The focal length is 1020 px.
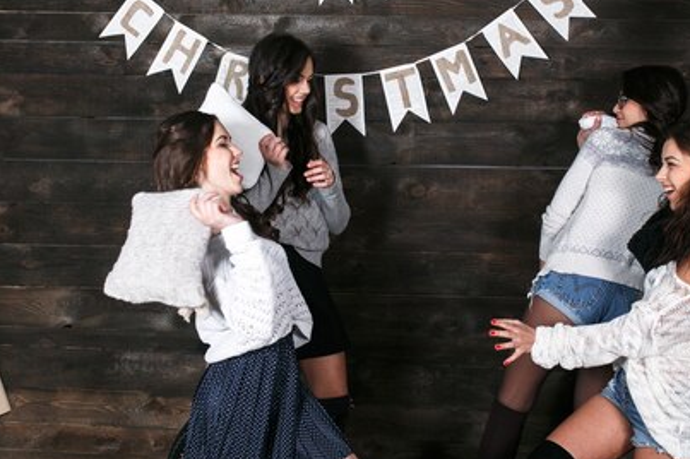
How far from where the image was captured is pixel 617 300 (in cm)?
257

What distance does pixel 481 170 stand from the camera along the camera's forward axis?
3.34 meters

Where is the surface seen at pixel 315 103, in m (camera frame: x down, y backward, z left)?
(-0.34, -2.77, 0.08)

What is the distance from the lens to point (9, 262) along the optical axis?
139 inches

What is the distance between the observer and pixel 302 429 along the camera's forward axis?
2241 millimetres

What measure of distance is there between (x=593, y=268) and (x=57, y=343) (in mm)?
1896

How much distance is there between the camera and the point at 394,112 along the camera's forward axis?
3320mm

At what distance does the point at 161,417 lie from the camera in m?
3.49

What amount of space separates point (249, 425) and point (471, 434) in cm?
140

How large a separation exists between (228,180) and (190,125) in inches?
5.7

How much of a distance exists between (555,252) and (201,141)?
994 millimetres

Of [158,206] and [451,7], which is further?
[451,7]

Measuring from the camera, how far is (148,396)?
350 centimetres

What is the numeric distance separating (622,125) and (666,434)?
2.89 feet

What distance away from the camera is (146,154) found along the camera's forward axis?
3.44 meters

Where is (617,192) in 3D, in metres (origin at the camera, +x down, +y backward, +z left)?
(-0.09, -2.55, -0.69)

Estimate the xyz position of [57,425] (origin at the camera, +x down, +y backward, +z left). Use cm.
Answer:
(67, -355, 98)

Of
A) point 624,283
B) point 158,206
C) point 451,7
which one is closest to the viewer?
point 158,206

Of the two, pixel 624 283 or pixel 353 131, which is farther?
pixel 353 131

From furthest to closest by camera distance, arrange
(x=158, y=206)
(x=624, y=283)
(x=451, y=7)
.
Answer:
(x=451, y=7), (x=624, y=283), (x=158, y=206)

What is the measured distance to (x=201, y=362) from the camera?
11.4 feet

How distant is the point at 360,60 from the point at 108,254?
107 cm

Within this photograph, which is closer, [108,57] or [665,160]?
[665,160]
